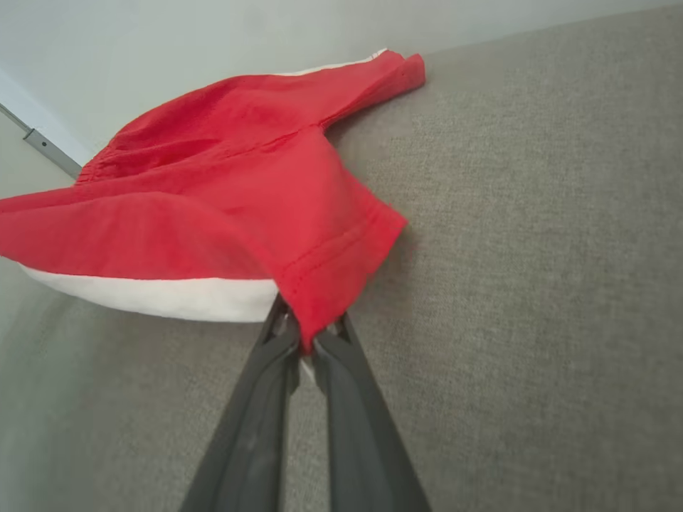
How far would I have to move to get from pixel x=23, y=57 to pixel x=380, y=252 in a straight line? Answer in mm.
Just about 953 millimetres.
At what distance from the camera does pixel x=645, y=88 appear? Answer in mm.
Around 166 millimetres.
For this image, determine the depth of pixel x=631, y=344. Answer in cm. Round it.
Looks like 12 centimetres.
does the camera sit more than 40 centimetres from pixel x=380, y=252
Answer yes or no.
no
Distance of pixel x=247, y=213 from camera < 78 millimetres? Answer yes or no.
no
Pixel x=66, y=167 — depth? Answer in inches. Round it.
Its depth is about 38 inches.
